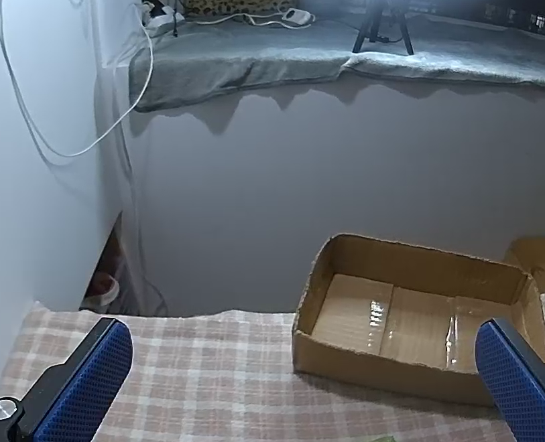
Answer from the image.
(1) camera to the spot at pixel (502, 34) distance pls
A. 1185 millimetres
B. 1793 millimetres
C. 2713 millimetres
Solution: A.
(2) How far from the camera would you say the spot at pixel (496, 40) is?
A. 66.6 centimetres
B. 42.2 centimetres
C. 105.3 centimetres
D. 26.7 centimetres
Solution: C.
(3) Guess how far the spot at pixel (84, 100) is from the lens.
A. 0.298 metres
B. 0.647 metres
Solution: B.
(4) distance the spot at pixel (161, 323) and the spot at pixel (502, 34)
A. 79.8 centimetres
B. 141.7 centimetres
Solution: B.
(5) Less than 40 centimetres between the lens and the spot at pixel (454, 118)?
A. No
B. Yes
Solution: A.
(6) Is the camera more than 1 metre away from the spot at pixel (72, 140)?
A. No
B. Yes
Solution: A.
